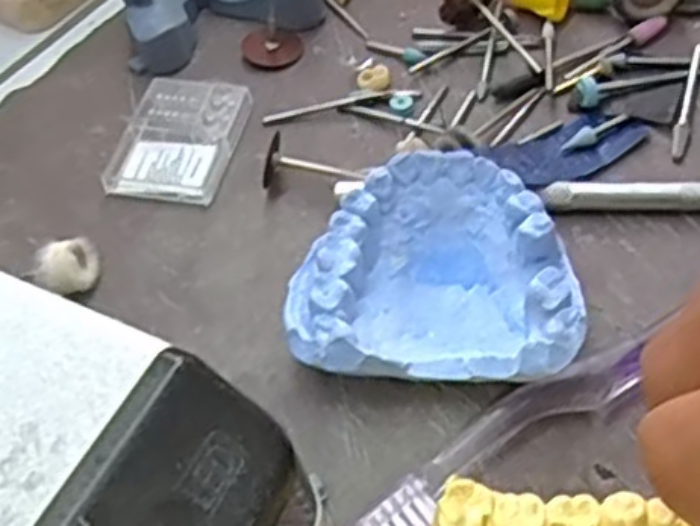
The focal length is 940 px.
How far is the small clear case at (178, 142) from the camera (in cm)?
29.3
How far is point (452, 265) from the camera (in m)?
0.221
